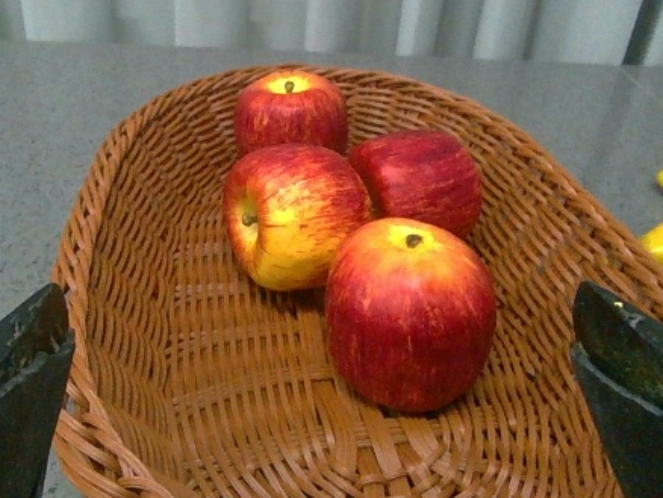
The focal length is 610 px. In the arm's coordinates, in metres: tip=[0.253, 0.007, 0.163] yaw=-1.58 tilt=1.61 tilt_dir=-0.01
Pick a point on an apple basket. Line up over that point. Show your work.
Apple basket: pixel (211, 406)
Spot straight below the gripper: below the image
Error right in the image ~ -0.024 m
Error up in the image ~ 0.091 m
Image right, in the arm's axes = (cos(yaw), sin(yaw)) = (cos(-1.58), sin(-1.58)) = (-0.009, -1.000)
Image up, in the arm's axes = (-sin(yaw), cos(yaw)) = (1.000, -0.009)
Move = error right * image right + error up * image up = -0.024 * (-0.009, -1.000) + 0.091 * (1.000, -0.009) = (0.091, 0.023) m
Target = tip + move = (0.253, 0.007) + (0.091, 0.023) = (0.344, 0.030) m
Distance to move = sqrt(0.091**2 + 0.023**2) = 0.094 m
Lined up already (within 0.02 m)? 0.094 >= 0.02, so no
